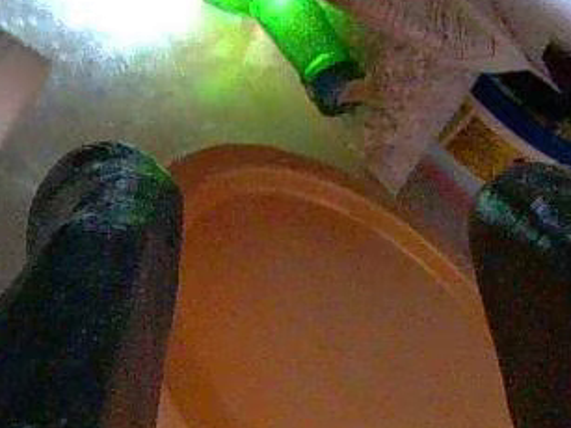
### The spot at pixel [335, 34] or the spot at pixel [64, 30], farther from camera?
The spot at pixel [335, 34].

### The spot at pixel [545, 129] or the spot at pixel [380, 64], farther from camera?
The spot at pixel [545, 129].

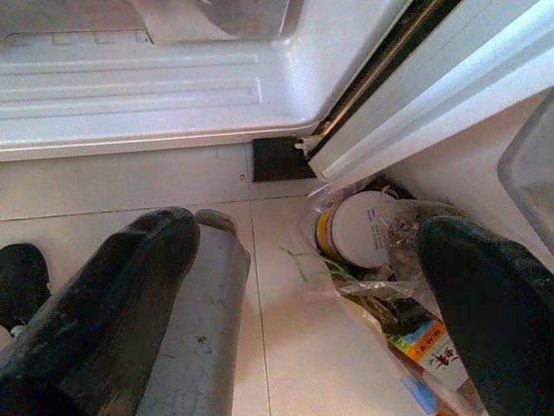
### The spot at pixel [202, 110] or the spot at pixel [516, 350], farther from camera?
The spot at pixel [202, 110].

### The spot at pixel [492, 298] or the spot at pixel [130, 68], farther from camera?
The spot at pixel [130, 68].

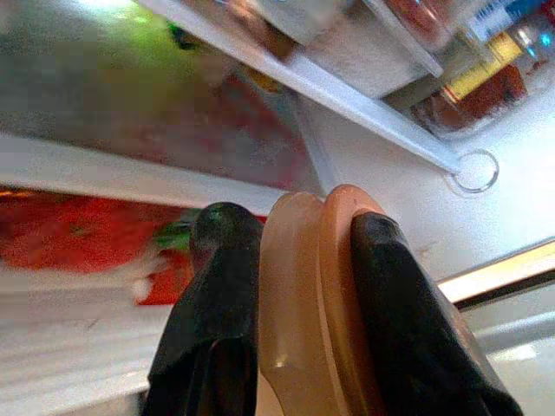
### The spot at pixel [29, 378] or the spot at pixel [471, 55], farther from camera?
The spot at pixel [29, 378].

### The spot at pixel [421, 63] or the spot at pixel [422, 122], farther from camera?
The spot at pixel [422, 122].

